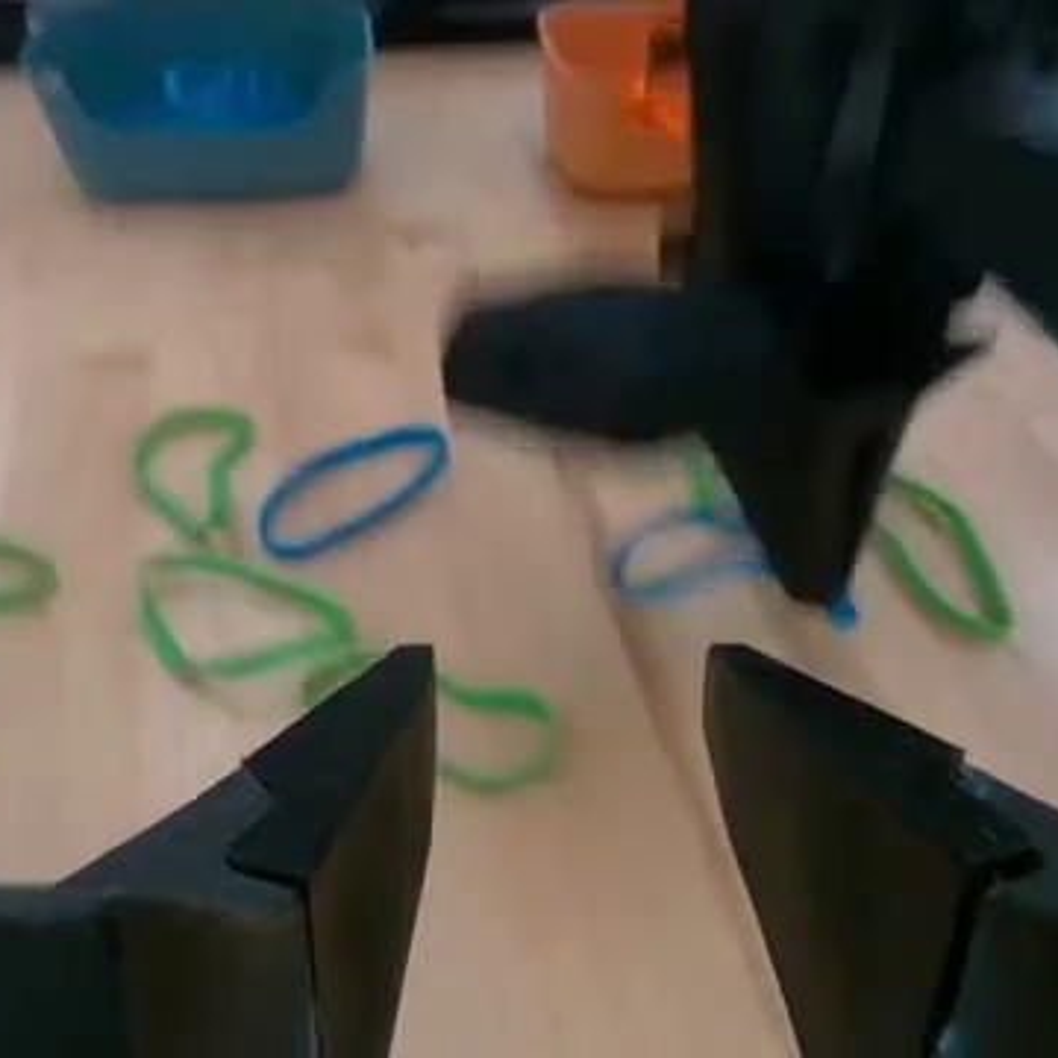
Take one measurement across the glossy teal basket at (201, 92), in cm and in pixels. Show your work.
Actual size ≈ 14.0 cm
Edges: (42, 99), (365, 99)
Apparent size = 365 − 42 = 323 px
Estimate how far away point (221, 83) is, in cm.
48.1
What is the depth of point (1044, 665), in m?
0.286
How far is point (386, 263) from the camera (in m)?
0.423
